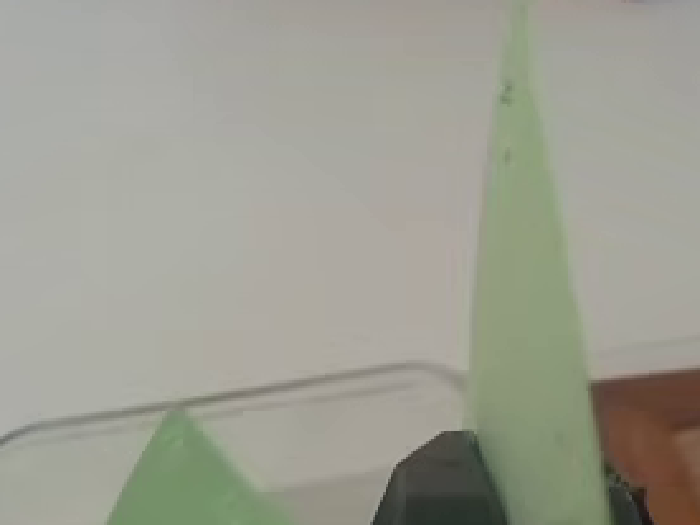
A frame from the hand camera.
Can you tell how far point (665, 386) is from the camera? (in centimetres) A rough figure will do. 28cm
What is the distance between point (455, 465) and point (665, 386), measured point to point? (in centimetres) A rough figure will do. 22cm
Of point (115, 521) and point (561, 384), which sits deeper in the scene? point (115, 521)
Which sits closer to the camera, point (455, 465) or point (660, 503), in this frame? point (455, 465)
Find the depth of point (434, 467). (in centimetres) A rough figure will do. 8cm
